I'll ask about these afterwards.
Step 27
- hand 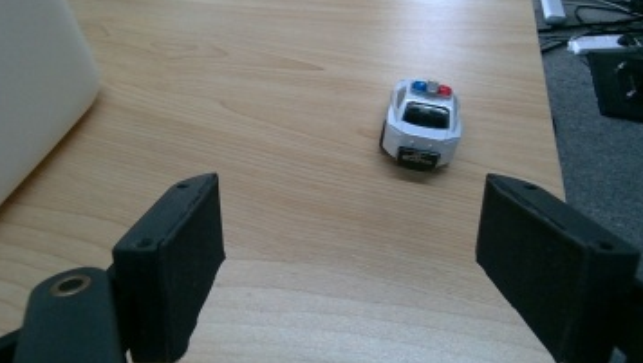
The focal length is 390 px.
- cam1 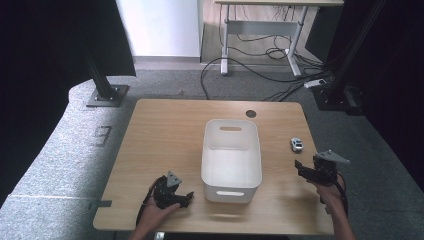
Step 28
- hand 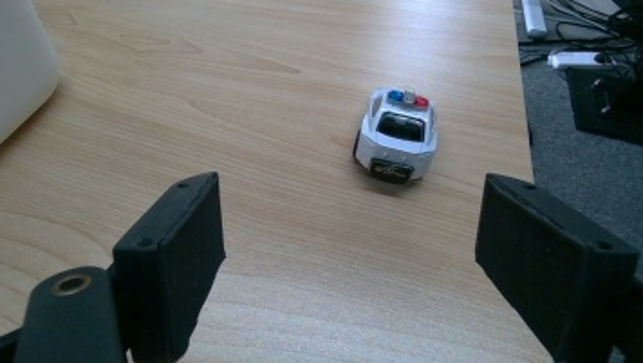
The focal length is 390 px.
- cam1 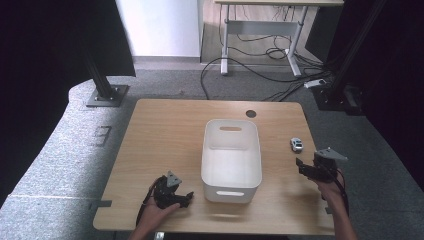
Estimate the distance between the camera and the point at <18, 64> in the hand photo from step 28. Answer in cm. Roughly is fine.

Roughly 20 cm

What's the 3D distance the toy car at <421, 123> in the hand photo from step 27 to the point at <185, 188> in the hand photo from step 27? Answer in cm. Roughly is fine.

Roughly 15 cm

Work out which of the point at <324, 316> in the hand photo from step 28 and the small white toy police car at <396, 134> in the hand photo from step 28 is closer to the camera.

The point at <324, 316> in the hand photo from step 28

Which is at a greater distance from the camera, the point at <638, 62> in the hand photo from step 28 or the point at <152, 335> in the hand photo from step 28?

The point at <638, 62> in the hand photo from step 28

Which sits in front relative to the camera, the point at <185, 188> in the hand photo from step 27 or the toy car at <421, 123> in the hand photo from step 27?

The point at <185, 188> in the hand photo from step 27

